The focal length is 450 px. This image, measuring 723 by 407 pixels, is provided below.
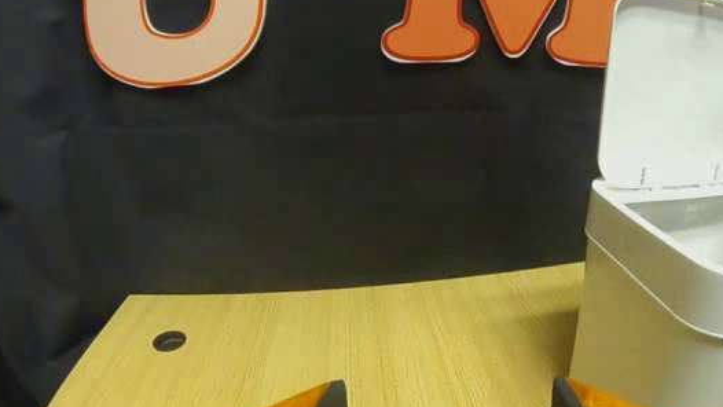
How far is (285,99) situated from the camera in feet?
1.78

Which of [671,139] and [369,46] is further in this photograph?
[369,46]

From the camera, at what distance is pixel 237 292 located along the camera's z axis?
2.293 ft

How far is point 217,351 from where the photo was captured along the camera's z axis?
58.3 centimetres

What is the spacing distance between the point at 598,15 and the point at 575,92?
12.7cm

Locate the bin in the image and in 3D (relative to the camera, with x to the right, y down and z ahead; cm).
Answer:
[704, 356], at (20.0, 10.8, 18.9)

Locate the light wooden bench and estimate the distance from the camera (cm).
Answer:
[415,356], 53.9 cm

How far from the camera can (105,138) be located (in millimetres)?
565

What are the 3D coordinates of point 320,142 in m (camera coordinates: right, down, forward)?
(-0.055, -0.090, 0.571)

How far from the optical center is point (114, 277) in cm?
68.6

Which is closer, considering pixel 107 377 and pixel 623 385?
pixel 623 385

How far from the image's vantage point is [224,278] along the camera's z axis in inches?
26.97

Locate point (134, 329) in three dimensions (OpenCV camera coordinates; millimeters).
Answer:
(-383, 228, 629)

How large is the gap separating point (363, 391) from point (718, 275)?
0.43m

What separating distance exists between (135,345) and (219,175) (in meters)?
0.33

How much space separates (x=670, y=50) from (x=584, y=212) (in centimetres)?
38.4

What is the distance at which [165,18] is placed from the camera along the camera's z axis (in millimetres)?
479

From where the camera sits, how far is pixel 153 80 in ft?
1.71

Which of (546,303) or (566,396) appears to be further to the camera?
(546,303)
